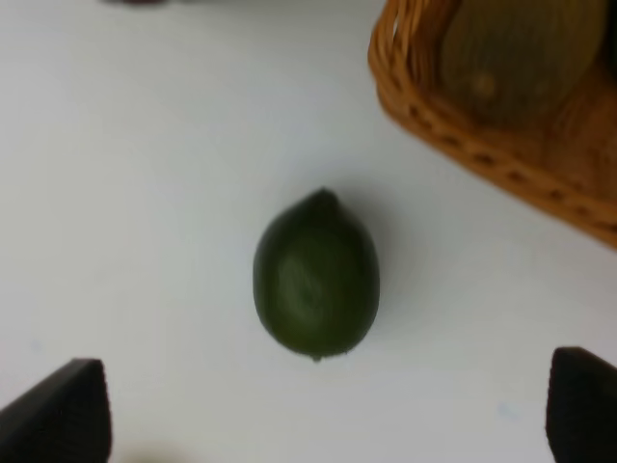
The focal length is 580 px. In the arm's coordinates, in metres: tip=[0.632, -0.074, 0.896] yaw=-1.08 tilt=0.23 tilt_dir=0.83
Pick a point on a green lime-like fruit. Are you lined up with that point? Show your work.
Green lime-like fruit: at (317, 275)
Going straight down, the gripper lands at: (339, 266)
Error right in the picture ≈ -0.009 m
Error up in the picture ≈ -0.003 m
Picture right, in the arm's axes = (cos(yaw), sin(yaw)) = (cos(-1.08), sin(-1.08)) = (0.471, -0.882)
Picture up, in the arm's axes = (-sin(yaw), cos(yaw)) = (0.882, 0.471)
Move = error right × picture right + error up × picture up = -0.009 × (0.471, -0.882) + (-0.003) × (0.882, 0.471) = (-0.007, 0.007) m
New position = tip + move = (0.632, -0.074) + (-0.007, 0.007) = (0.625, -0.067) m
Length of the move = √((-0.007)² + 0.007²) = 0.010 m
Lined up (within 0.02 m)? 0.010 < 0.02, so yes
